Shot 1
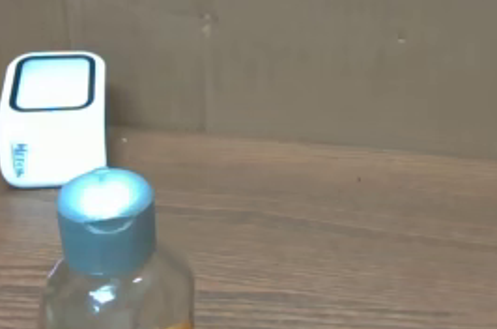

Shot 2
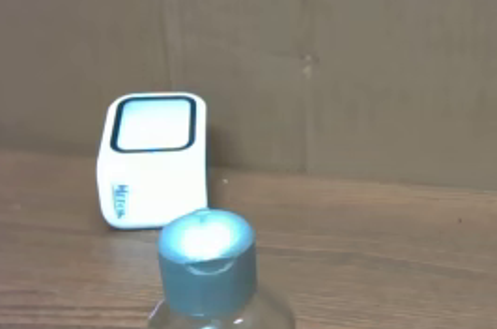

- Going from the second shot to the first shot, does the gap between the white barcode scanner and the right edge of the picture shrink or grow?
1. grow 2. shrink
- 1
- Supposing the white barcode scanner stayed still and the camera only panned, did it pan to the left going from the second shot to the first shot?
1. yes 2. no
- 2
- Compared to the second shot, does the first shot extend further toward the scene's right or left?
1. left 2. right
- 2
